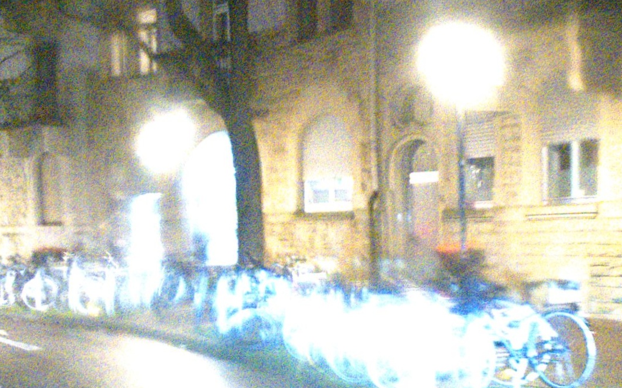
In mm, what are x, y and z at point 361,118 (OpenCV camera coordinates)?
(1010, -1444, 19280)

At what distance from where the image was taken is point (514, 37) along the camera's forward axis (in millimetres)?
14455

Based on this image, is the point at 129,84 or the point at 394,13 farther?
the point at 129,84

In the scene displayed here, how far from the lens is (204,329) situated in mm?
14284

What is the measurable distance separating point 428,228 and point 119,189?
11.1 metres

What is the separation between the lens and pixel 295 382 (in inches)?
436

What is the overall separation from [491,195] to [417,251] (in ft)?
7.09

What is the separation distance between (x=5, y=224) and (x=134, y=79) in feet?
22.4

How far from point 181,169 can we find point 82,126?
4288mm

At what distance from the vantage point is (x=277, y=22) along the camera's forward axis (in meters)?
21.8

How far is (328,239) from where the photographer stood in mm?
20102

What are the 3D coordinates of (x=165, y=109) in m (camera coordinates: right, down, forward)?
(-3.81, -2.11, 24.99)

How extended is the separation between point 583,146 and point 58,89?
17054 millimetres

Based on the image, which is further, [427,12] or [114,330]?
[427,12]

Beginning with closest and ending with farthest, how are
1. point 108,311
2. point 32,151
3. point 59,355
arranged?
point 59,355 < point 108,311 < point 32,151

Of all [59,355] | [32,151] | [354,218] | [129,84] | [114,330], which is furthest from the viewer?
[32,151]

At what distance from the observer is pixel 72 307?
711 inches

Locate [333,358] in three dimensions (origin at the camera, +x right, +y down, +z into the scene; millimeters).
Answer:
(232, 1602, 9655)

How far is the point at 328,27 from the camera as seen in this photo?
2029 centimetres

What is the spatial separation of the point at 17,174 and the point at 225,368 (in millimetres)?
19533

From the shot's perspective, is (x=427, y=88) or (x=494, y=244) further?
(x=427, y=88)

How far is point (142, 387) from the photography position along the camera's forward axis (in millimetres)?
9719

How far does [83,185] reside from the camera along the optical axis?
2722cm
